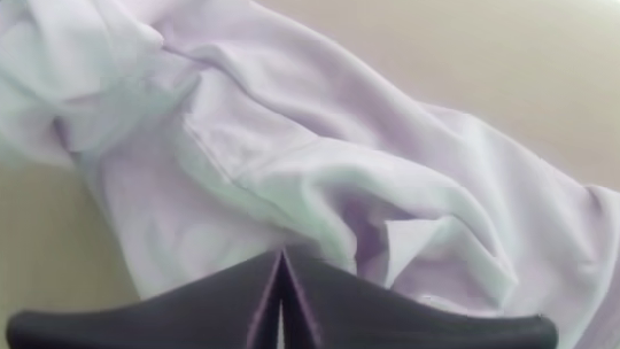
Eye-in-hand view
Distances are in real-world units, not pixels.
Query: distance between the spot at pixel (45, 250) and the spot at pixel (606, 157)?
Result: 43.9 centimetres
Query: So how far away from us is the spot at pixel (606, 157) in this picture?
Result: 17.7 centimetres
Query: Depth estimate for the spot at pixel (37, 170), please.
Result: 33.9 centimetres
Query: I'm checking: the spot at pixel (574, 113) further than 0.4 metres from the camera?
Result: no
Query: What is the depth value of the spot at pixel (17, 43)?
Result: 12.8 centimetres
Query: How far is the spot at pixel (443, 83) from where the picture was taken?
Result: 22.4 centimetres
